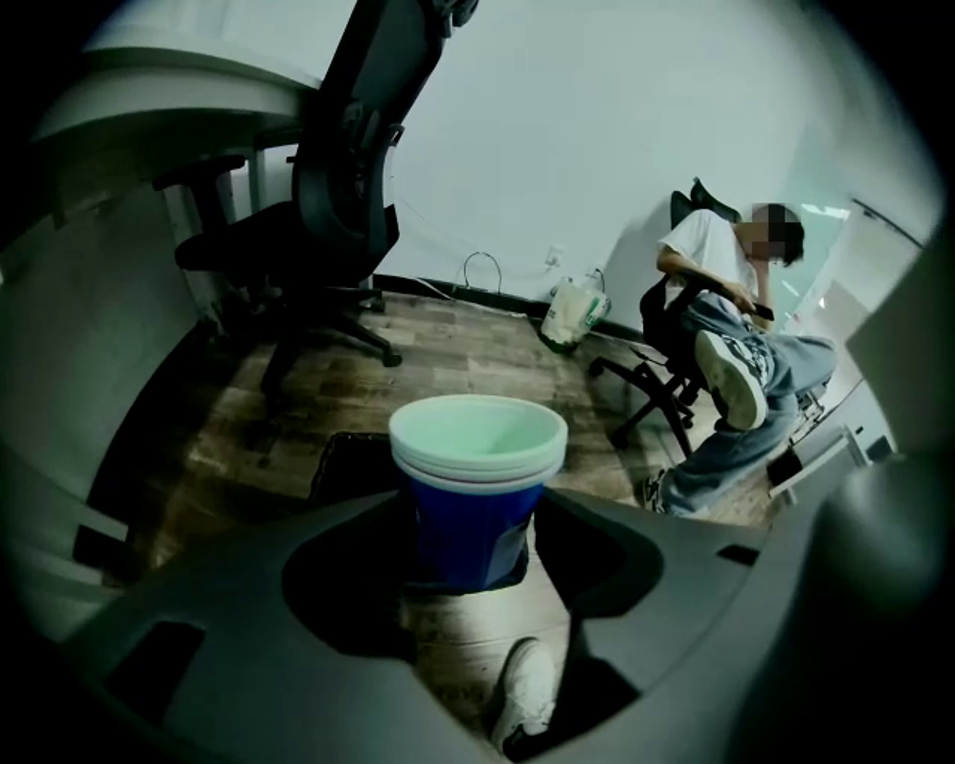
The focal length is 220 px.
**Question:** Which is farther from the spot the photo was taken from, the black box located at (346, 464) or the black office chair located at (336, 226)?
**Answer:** the black office chair

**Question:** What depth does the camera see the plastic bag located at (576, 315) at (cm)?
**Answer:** about 93.9 cm

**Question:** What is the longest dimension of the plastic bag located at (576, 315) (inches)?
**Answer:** about 13.3 in

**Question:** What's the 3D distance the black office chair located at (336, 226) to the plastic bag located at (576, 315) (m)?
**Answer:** about 0.935 m

